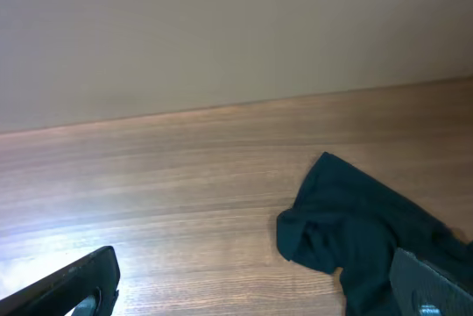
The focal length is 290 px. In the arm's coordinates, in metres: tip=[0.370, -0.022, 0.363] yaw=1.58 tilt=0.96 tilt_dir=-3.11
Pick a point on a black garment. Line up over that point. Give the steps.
Black garment: pixel (349, 220)
Spot straight below the gripper: (267, 310)
Gap right in the image ≈ 0.121 m
Gap up in the image ≈ 0.117 m
Image right, in the arm's axes = (cos(yaw), sin(yaw)) = (cos(1.58), sin(1.58)) = (-0.009, 1.000)
Image up, in the arm's axes = (-sin(yaw), cos(yaw)) = (-1.000, -0.009)
Move = gap right × image right + gap up × image up = 0.121 × (-0.009, 1.000) + 0.117 × (-1.000, -0.009) = (-0.118, 0.120) m
New position = tip + move = (0.370, -0.022) + (-0.118, 0.120) = (0.252, 0.098) m
Length of the move = √((-0.118)² + 0.120²) = 0.168 m
Lined up to begin with (within 0.02 m)? 0.168 ≥ 0.02, so no
